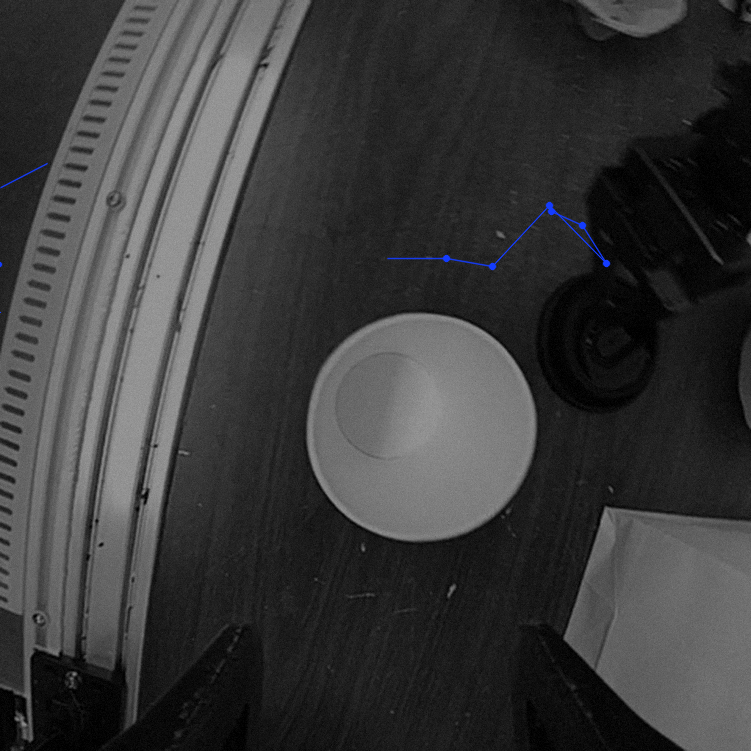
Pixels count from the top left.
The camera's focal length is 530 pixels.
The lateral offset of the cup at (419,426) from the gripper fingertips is 0.022 m right.
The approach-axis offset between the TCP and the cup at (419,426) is 0.197 m.
